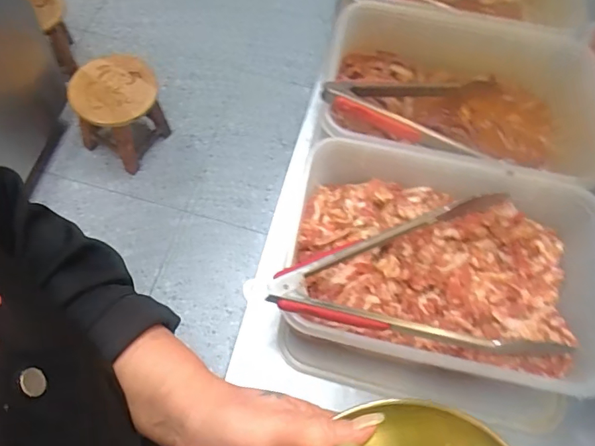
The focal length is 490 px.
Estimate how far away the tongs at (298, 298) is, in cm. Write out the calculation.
Endpoints: (266, 296), (572, 351)
True size ~ 29.2 cm
Size in the image = sqrt((572 - 266)**2 + (351 - 296)**2) = 311 px
Depth = focal length * true size / size in the image = 490 * 29.2 / 311 = 46.0 cm
